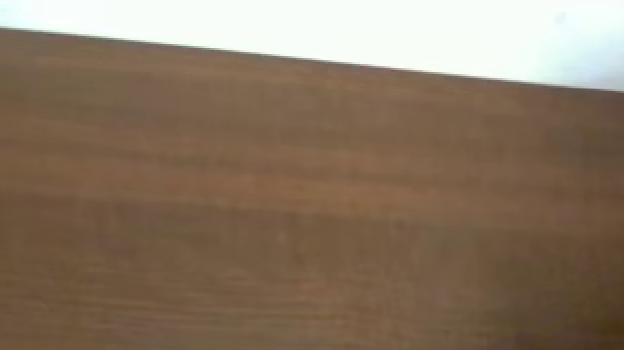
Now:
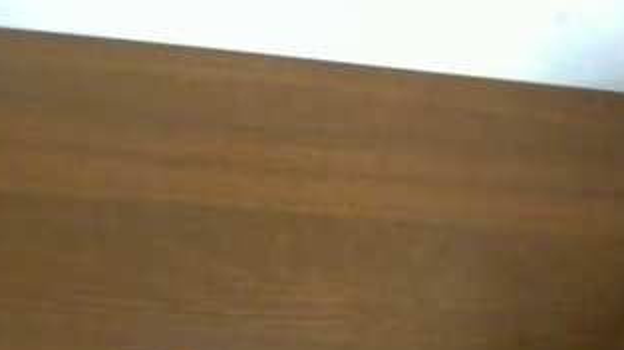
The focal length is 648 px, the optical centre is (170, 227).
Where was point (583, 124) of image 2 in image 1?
[583, 124]
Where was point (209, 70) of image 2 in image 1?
[209, 70]
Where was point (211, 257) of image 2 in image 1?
[211, 257]
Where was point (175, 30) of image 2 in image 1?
[175, 30]
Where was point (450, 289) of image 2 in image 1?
[450, 289]
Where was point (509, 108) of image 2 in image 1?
[509, 108]
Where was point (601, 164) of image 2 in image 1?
[601, 164]
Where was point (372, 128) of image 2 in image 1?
[372, 128]
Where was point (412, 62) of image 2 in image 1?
[412, 62]
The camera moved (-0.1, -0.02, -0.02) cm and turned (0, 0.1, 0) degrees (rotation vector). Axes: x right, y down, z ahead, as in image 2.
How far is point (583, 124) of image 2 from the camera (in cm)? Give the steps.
Match in image 1: (583, 124)
Lens distortion: small
With the camera's turn undone = (583, 124) rotated by (0, -0.1, 0) degrees = (581, 124)
Shift in x = 581 - 583 = -2 px, too small to triangulate
Estimated depth ≈ 60.6 cm
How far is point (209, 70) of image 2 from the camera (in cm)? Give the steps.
Match in image 1: (209, 70)
Lens distortion: small
With the camera's turn undone = (209, 70) rotated by (0, -0.1, 0) degrees = (208, 70)
Shift in x = 208 - 209 = -1 px, too small to triangulate
Estimated depth ≈ 56.7 cm
